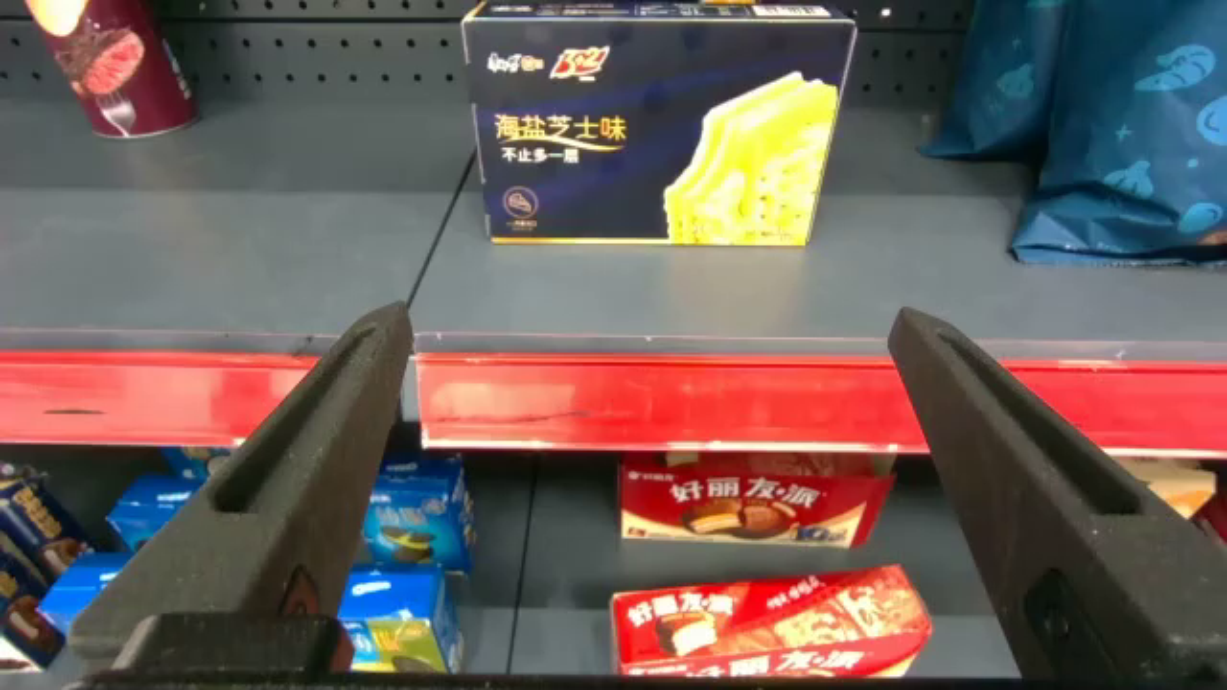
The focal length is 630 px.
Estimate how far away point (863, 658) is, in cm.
49.7
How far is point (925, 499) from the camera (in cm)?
71.9
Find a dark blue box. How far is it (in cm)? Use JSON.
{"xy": [654, 125], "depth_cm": 29.8}
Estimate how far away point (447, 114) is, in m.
0.473
